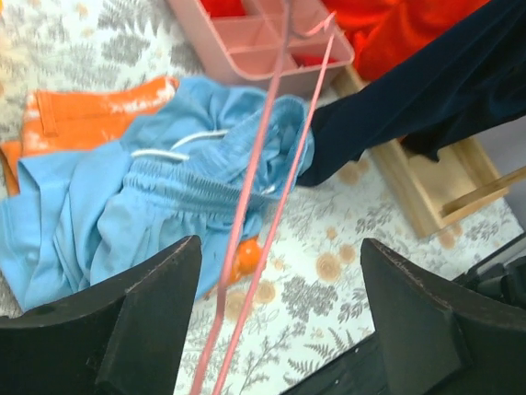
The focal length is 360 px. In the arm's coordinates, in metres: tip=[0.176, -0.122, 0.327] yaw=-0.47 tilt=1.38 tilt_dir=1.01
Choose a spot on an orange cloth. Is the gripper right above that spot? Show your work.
Orange cloth: at (84, 114)
Going straight down, the gripper lands at: (163, 334)
Error right in the image ≈ -0.134 m
Error up in the image ≈ 0.231 m
Image right, in the arm's axes = (cos(yaw), sin(yaw)) = (cos(-0.47), sin(-0.47)) = (0.892, -0.453)
Image up, in the arm's axes = (-sin(yaw), cos(yaw)) = (0.453, 0.892)
Move = error right × image right + error up × image up = -0.134 × (0.892, -0.453) + 0.231 × (0.453, 0.892) = (-0.015, 0.267) m
Goal = tip + move = (0.176, -0.122) + (-0.015, 0.267) = (0.161, 0.145) m
Length of the move = √((-0.015)² + 0.267²) = 0.267 m
Lined up (within 0.02 m)? 0.267 ≥ 0.02, so no
